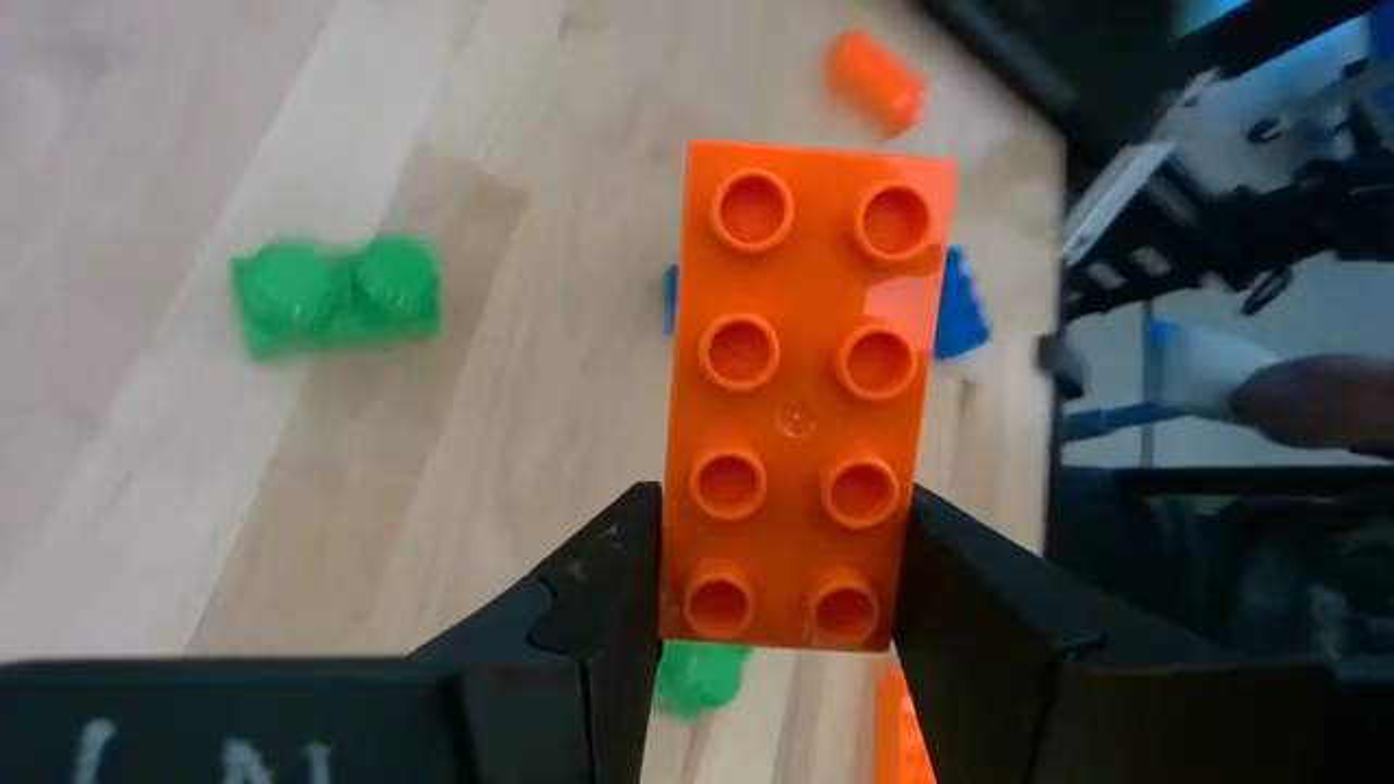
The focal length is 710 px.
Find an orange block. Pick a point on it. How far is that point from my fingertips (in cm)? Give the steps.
Where the fingertips would meet: at (768, 522), depth ≈ 11.0 cm
Orange block: at (809, 393), depth ≈ 8.9 cm
Forward = object depth - fingertip depth = 8.9 - 11.0 = -2.1 cm
Right of the fingertips ≈ 0.3 cm
Down from the fingertips ≈ -2.0 cm
Distance = √(forward² + right² + down²) = √((-2.1)² + 0.3² + (-2.0)²) = 2.9 cm
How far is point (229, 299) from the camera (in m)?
0.238
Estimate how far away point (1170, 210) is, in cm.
63.3
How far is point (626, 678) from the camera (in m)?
0.074
